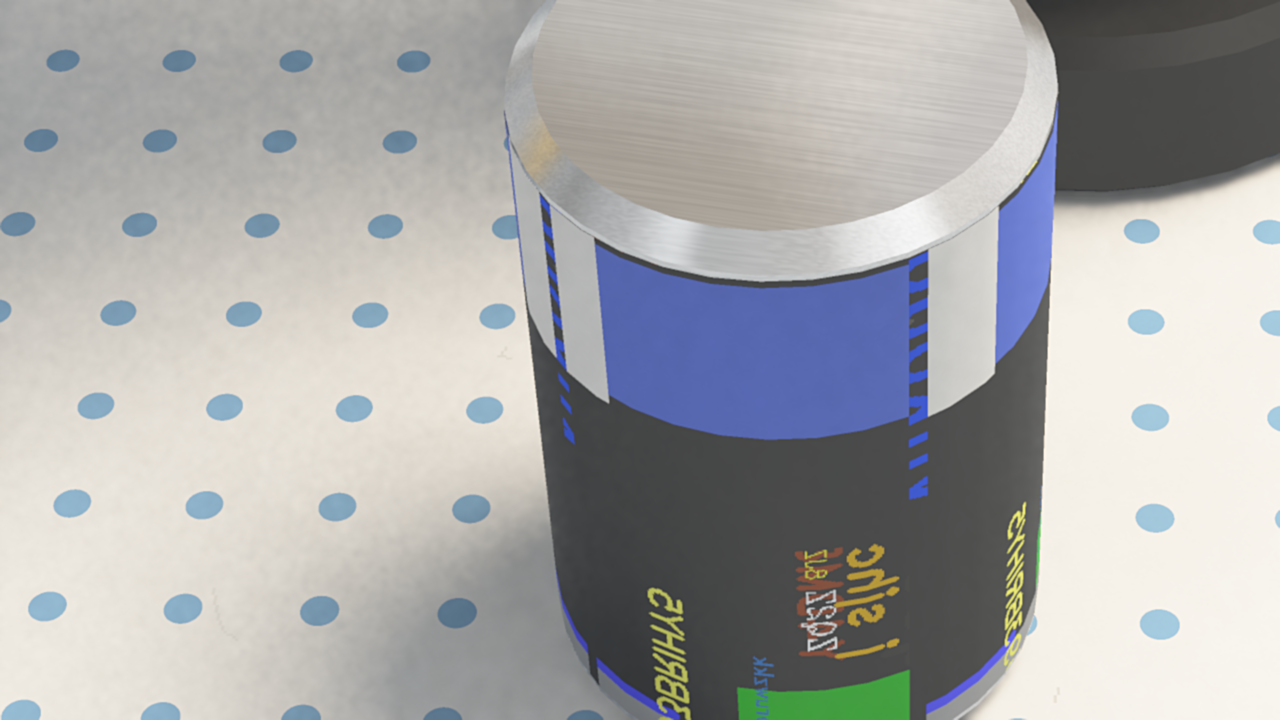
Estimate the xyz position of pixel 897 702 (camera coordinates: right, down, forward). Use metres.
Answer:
(0.037, 0.050, 0.507)

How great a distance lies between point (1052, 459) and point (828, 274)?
0.128 meters

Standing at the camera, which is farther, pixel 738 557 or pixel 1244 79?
pixel 1244 79

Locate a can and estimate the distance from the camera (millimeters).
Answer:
[789,344], 450 millimeters

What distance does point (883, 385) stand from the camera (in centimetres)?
45.8

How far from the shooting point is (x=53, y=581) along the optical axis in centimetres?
55.3

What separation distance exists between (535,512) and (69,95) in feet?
0.450

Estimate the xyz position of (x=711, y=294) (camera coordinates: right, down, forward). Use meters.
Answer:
(0.009, -0.008, 0.445)

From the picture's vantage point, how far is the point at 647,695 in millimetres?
514

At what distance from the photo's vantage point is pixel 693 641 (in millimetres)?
498

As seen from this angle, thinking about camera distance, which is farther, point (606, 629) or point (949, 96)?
point (606, 629)

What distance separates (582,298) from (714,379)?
21mm

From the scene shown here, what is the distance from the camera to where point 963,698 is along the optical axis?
20.31 inches

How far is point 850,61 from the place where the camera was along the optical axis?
1.517 feet

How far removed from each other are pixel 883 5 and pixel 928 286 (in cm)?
4.4

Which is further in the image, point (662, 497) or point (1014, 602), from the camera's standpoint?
point (1014, 602)

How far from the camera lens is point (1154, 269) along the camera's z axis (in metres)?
0.588

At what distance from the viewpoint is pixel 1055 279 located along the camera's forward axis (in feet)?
1.927
